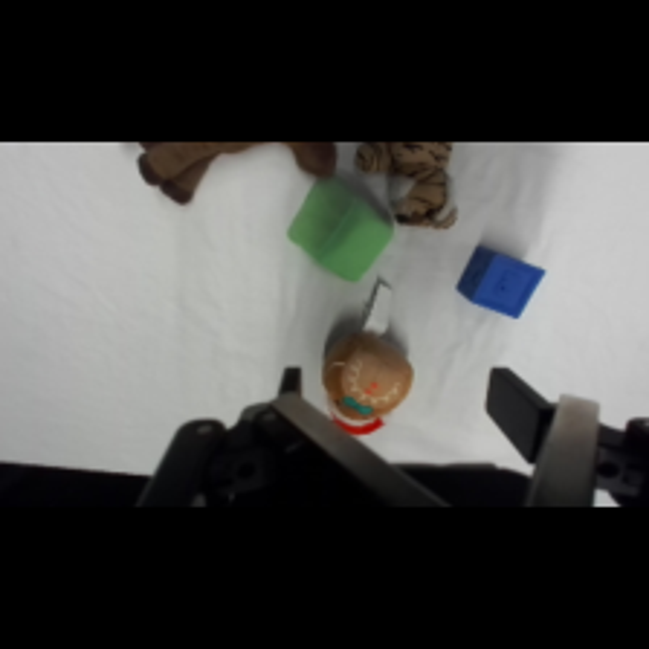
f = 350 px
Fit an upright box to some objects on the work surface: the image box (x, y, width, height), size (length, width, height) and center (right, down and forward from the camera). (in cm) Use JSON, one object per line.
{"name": "blue block", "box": [458, 246, 87, 73], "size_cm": [6.2, 5.4, 5.4], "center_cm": [18.2, -4.8, 37.7]}
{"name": "green block", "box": [290, 177, 104, 104], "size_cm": [9.7, 7.7, 4.5], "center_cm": [1.8, -9.8, 37.3]}
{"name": "brown plush toy", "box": [322, 333, 92, 90], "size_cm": [9.3, 8.9, 8.1], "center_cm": [4.4, 5.1, 40.7]}

